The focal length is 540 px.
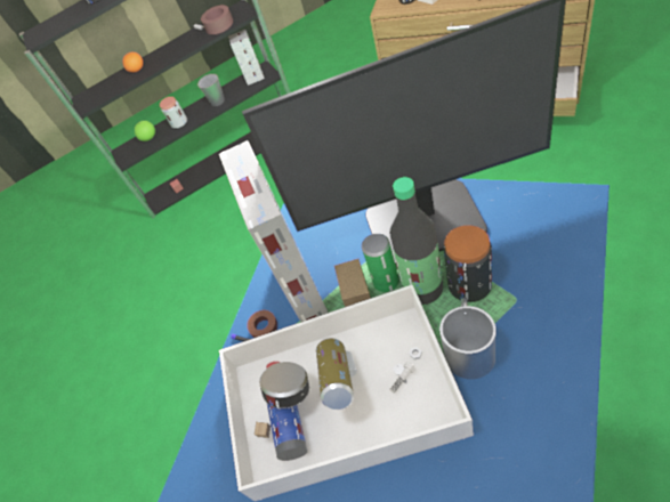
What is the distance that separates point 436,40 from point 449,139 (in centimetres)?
20.4

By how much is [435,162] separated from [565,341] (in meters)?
0.384

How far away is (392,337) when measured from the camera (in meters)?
1.028

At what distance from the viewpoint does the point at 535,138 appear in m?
1.045

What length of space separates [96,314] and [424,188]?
1.616 metres

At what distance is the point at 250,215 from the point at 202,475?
48.7 cm

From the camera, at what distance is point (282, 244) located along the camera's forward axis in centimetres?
87.7

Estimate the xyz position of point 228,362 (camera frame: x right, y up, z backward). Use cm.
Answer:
(-20.5, -21.5, -102.5)

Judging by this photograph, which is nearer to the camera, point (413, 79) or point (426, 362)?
point (413, 79)

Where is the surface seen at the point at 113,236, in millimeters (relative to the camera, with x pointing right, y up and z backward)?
(-1017, 66, -2392)

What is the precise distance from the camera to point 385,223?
118.2 cm

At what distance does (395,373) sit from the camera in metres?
0.982

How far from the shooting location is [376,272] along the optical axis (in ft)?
3.381

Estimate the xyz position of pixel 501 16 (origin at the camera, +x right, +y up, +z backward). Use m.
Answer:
(0.245, 0.348, -0.835)

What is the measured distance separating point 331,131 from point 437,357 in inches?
17.03

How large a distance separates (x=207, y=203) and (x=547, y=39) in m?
1.745

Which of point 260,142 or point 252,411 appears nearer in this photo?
point 260,142

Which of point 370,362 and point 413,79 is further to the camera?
point 370,362

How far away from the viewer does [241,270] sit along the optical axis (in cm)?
210.2

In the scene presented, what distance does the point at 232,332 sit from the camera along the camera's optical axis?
1.116 metres

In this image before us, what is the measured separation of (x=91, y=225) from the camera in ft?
8.120
